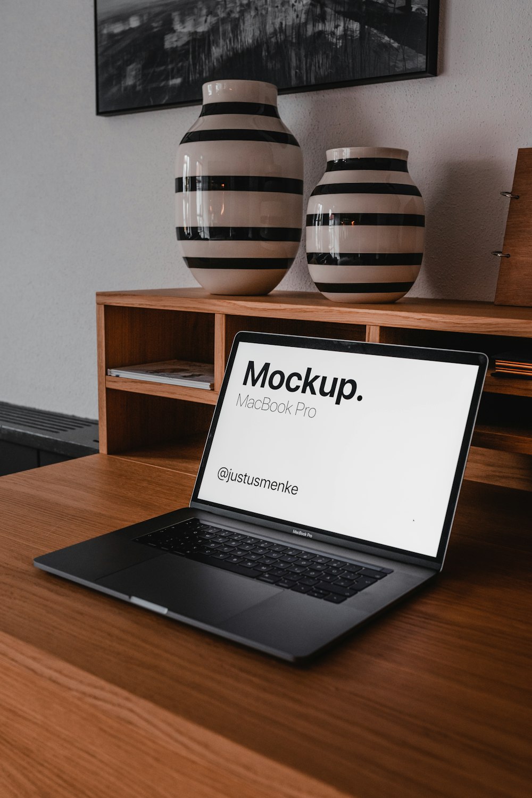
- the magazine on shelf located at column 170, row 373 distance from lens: 1538 mm
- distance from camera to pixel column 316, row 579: 1063 mm
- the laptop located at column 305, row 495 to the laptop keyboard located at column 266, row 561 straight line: 106 mm
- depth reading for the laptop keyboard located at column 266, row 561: 1106 mm
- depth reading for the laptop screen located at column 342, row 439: 1176 mm
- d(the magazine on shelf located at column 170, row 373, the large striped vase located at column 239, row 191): 284 mm
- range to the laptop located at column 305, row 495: 1182 mm
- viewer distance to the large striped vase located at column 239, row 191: 1417 mm
